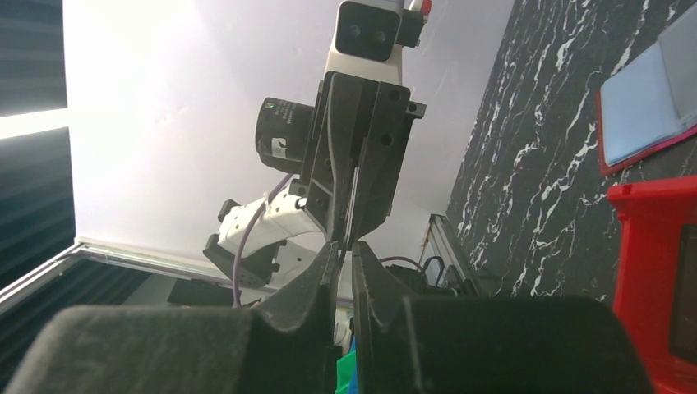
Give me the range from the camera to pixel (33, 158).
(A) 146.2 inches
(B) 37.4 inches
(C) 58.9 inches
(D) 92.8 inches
D
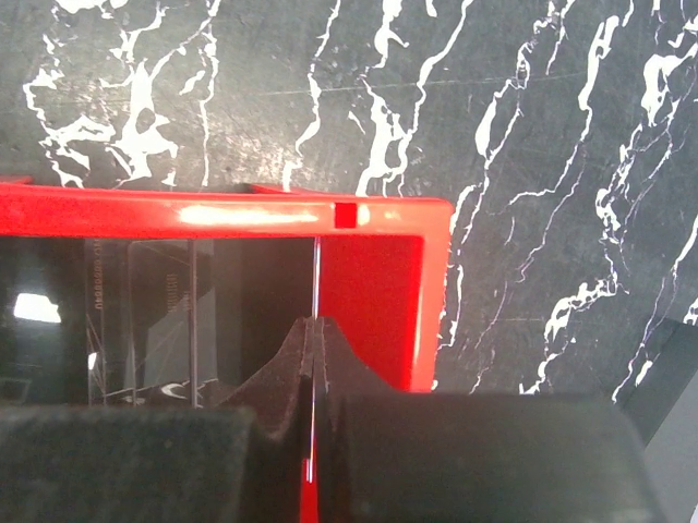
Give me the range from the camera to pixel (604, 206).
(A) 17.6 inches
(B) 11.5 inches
B
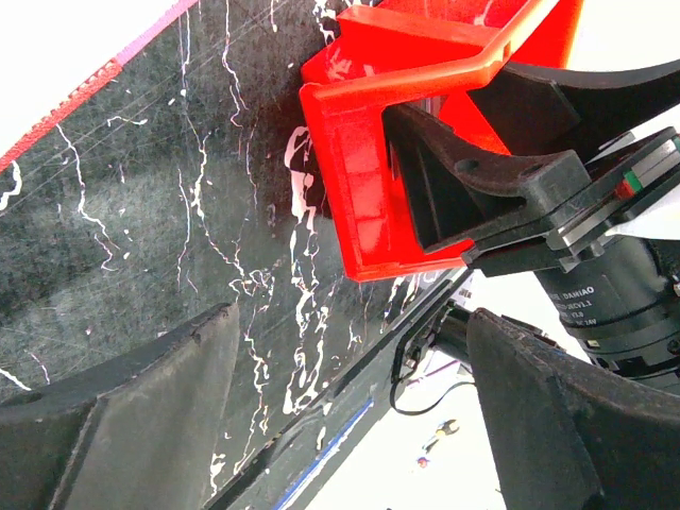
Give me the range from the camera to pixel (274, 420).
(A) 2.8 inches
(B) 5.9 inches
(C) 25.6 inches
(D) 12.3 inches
D
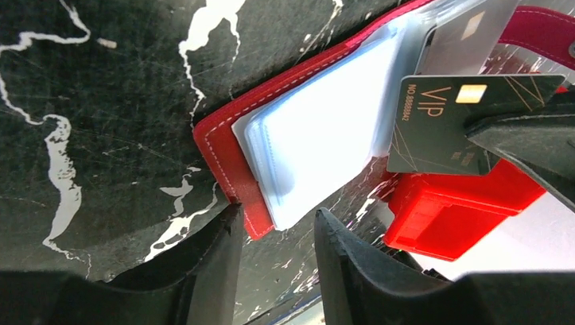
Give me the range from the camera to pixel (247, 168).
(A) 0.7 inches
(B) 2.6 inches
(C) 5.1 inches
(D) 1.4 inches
C
